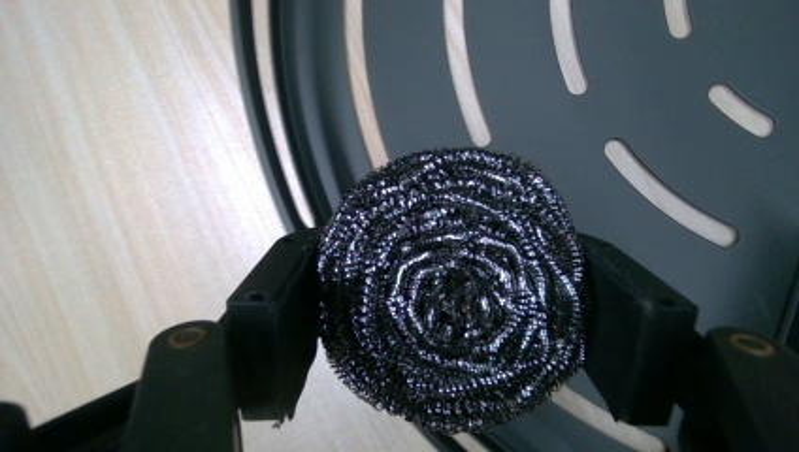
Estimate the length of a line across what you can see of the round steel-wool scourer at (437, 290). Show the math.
Real size ≈ 4.3 cm
Edge pixels: (323, 294), (581, 286)
Apparent size = √((581 − 323)² + (294 − 286)²) = 258 px
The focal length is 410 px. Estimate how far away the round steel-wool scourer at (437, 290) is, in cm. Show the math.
Depth = focal length × real size ÷ apparent size = 410 × 4.3 ÷ 258 = 6.8 cm
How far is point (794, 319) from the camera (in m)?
0.14
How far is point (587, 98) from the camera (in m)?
0.15
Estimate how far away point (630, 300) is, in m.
0.07
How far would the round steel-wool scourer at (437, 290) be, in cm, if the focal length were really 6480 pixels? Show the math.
Depth = focal length × real size ÷ apparent size = 6480 × 4.3 ÷ 258 = 108.0 cm
